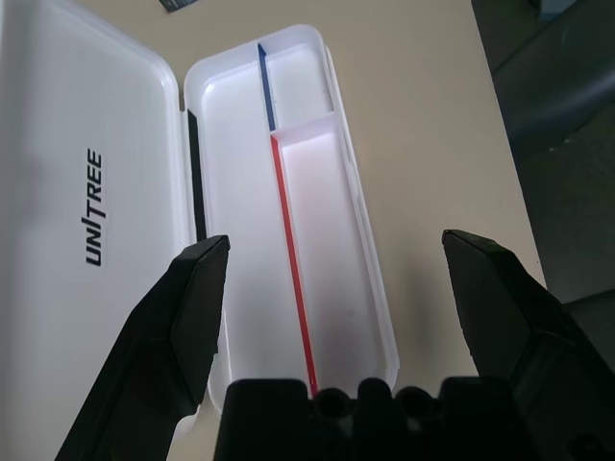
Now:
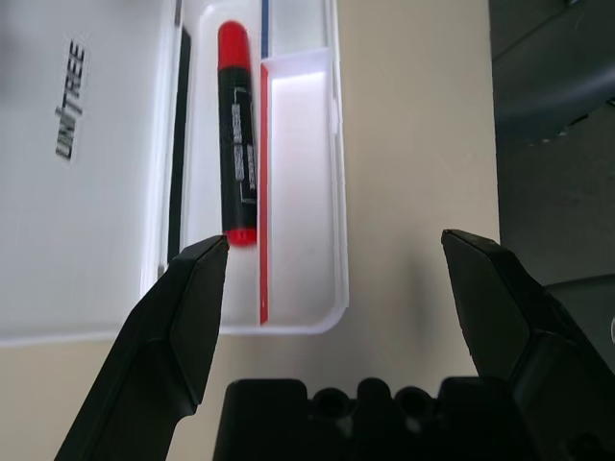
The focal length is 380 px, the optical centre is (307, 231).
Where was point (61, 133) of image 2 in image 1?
[90, 241]
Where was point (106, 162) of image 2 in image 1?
[134, 259]
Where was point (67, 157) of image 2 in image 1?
[97, 264]
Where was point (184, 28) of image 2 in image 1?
[190, 112]
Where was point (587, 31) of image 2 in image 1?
[576, 41]
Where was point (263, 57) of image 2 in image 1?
[271, 129]
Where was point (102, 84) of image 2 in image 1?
[120, 182]
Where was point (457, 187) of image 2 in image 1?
[490, 227]
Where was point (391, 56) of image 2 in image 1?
[396, 105]
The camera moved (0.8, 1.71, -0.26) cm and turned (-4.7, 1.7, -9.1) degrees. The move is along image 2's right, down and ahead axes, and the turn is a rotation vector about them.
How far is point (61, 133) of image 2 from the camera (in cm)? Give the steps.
Same point in image 1: (90, 241)
Lens distortion: small
Without the rotation = (90, 241) rotated by (4.7, -1.7, 9.1) degrees = (77, 174)
Shift in y = 174 − 133 = 41 px
Pixels from centre = 174 − 231 = -57 px
Depth = (focal length × move down − pixels from centre × move ahead) / shift = (380 × 1.71 − (-57) × (-0.26)) / 41 = (649.8 − 14.82) / 41 = 634.98 / 41 = 15.5 cm
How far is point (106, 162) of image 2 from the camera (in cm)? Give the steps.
Same point in image 1: (134, 259)
Lens distortion: small
Without the rotation = (134, 259) rotated by (4.7, -1.7, 9.1) degrees = (120, 199)
Shift in y = 199 − 162 = 37 px
Pixels from centre = 199 − 231 = -32 px
Depth = (focal length × move down − pixels from centre × move ahead) / shift = (380 × 1.71 − (-32) × (-0.26)) / 37 = (649.8 − 8.32) / 37 = 641.48 / 37 = 17.3 cm
